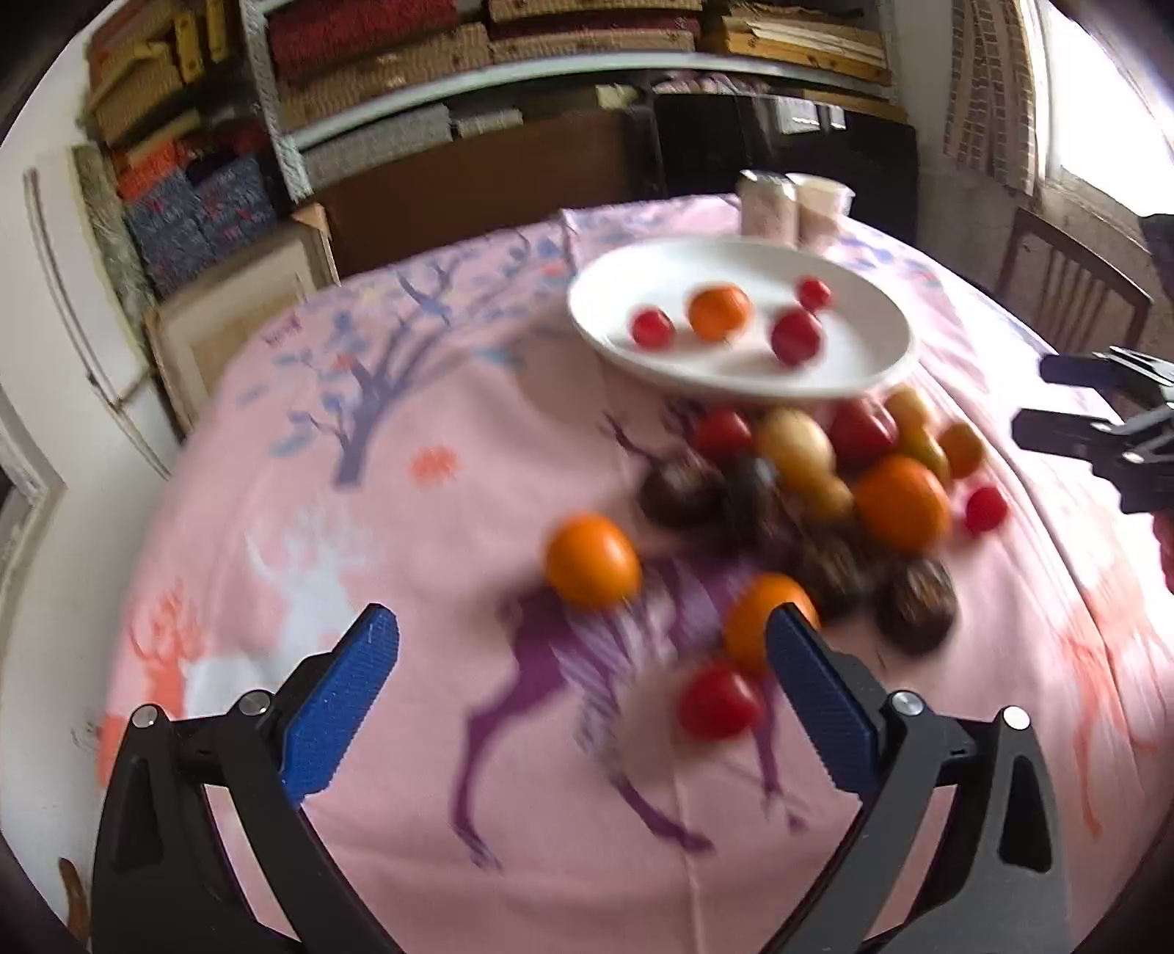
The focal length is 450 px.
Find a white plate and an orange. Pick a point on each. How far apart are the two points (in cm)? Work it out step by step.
White plate: pixel (866, 352), depth ≈ 27.0 cm
Orange: pixel (593, 564), depth ≈ 17.0 cm
Difference in the image plane ≈ 23.8 cm
Depth difference = 27.0 - 17.0 = 10.0 cm
Straight-line distance = √(difference in the image plane² + depth difference²) = √(23.8² + 10.0²) = 25.8 cm
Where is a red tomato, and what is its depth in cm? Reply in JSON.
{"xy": [719, 704], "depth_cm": 13.1}
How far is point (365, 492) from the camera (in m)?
0.25
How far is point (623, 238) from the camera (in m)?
0.47
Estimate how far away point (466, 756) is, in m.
0.15
